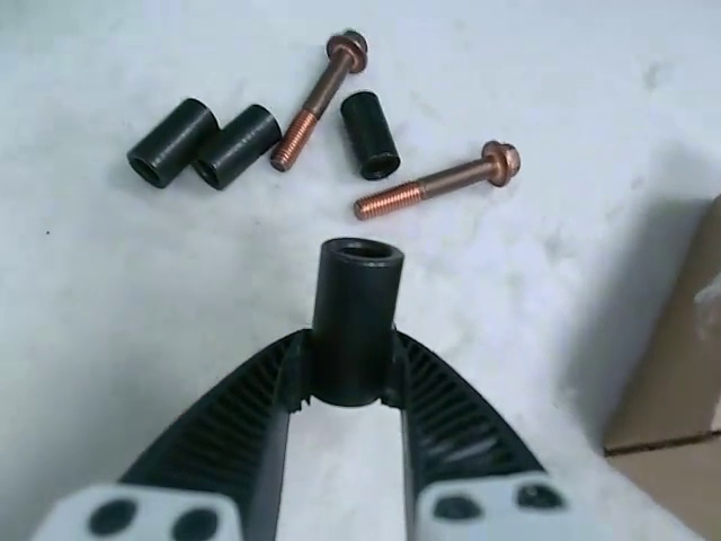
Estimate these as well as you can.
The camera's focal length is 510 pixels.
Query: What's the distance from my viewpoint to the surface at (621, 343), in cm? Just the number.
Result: 20.2
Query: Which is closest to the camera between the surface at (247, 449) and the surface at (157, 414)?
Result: surface at (247, 449)
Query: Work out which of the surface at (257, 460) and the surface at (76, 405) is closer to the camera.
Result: surface at (257, 460)
